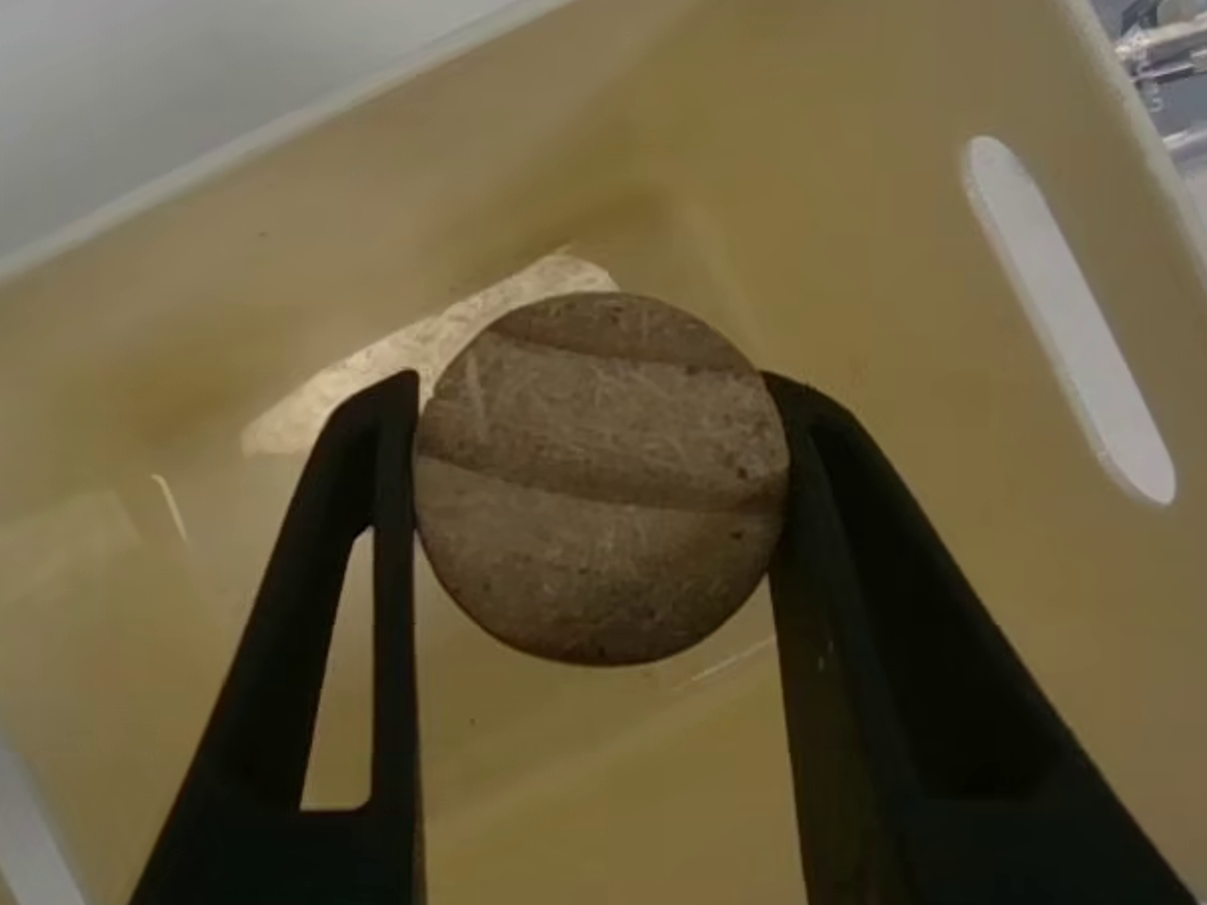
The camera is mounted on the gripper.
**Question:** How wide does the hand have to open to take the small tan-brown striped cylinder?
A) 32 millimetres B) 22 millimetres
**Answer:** A)

